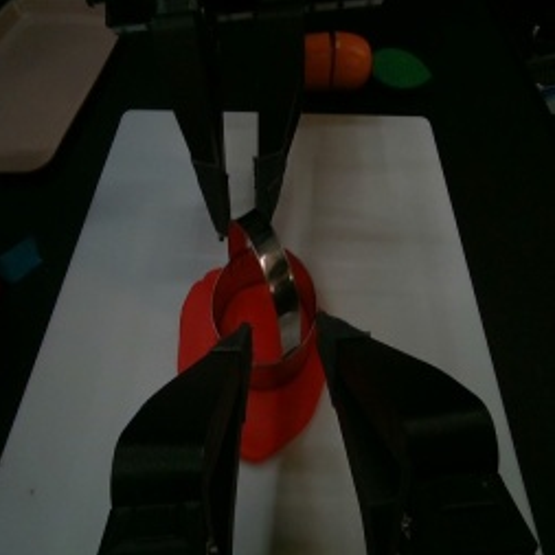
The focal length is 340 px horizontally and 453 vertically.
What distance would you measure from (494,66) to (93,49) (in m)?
0.411

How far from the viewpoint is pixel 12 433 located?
188mm

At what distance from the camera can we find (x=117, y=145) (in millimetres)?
289

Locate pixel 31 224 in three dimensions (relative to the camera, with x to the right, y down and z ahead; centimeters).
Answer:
(-18.5, -3.0, 25.4)

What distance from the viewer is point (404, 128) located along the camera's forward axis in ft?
0.978

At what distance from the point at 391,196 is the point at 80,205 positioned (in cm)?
24.0

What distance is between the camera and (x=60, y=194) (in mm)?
267

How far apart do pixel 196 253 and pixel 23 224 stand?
136 millimetres

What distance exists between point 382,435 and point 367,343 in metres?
0.029

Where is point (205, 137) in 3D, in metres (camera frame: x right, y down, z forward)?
(-0.037, -0.053, 0.173)

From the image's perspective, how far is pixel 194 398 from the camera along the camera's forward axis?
0.087 m

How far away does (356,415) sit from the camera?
0.116 meters

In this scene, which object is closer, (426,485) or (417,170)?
(426,485)

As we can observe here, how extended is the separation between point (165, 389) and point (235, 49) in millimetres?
328

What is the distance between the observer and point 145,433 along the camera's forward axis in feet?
0.243

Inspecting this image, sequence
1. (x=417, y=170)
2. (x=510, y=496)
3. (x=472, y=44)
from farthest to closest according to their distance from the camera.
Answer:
(x=472, y=44) → (x=417, y=170) → (x=510, y=496)

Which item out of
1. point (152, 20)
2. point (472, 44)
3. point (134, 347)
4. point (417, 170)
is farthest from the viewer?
point (472, 44)

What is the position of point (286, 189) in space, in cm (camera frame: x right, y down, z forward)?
(0.7, -5.1, 26.8)

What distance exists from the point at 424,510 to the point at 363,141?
0.258 meters

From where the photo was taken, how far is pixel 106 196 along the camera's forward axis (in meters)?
0.265

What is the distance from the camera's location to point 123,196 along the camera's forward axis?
10.42 inches

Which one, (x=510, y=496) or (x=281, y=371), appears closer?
(x=510, y=496)

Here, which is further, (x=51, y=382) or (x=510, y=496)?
(x=51, y=382)
